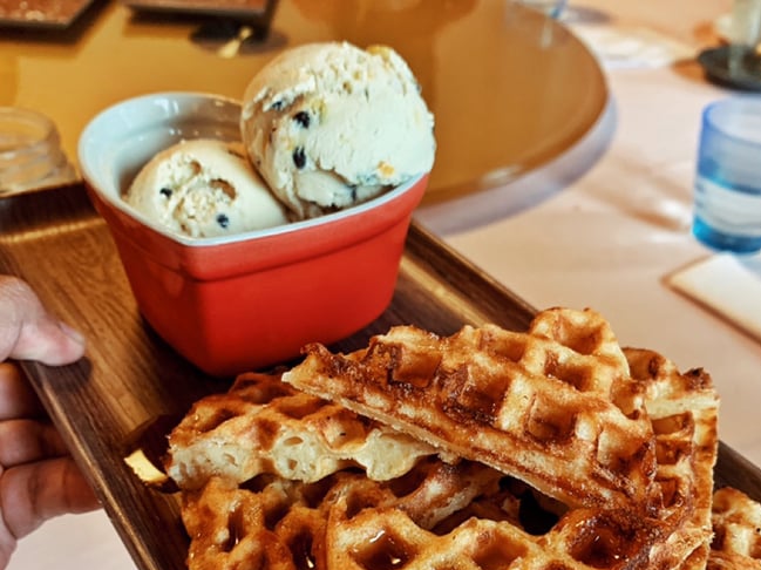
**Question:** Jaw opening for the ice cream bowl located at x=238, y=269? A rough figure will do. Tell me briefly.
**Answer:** Around 10 cm across.

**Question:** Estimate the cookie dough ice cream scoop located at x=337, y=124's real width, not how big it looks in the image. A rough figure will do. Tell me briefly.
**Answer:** About 6 cm, judging by the image.

